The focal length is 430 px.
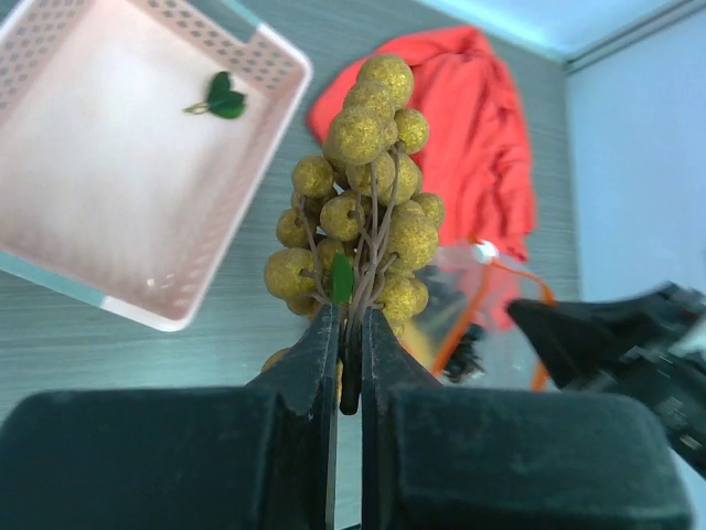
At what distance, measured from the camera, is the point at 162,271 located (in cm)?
41.9

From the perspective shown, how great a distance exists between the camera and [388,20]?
60.0 cm

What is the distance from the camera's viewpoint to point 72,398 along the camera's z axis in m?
0.034

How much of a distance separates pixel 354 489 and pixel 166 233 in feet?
1.175

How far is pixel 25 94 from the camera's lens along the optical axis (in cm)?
37.6

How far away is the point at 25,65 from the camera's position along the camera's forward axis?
0.348 m

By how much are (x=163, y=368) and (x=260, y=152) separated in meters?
0.228

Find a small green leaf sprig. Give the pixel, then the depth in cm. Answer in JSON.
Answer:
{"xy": [222, 96], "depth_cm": 45.7}

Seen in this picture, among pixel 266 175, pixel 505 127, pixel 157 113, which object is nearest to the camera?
pixel 157 113

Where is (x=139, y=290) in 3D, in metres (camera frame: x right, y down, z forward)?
(-0.203, 0.023, 0.407)

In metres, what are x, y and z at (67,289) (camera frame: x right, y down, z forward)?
(-0.206, 0.016, 0.309)

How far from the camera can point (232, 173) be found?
0.459 metres

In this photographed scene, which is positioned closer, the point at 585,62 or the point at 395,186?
the point at 395,186

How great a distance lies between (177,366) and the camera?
1.379 ft

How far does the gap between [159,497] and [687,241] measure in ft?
2.819

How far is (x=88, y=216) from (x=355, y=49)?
0.385 metres

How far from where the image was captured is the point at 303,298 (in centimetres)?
18.4

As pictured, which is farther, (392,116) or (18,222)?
(18,222)
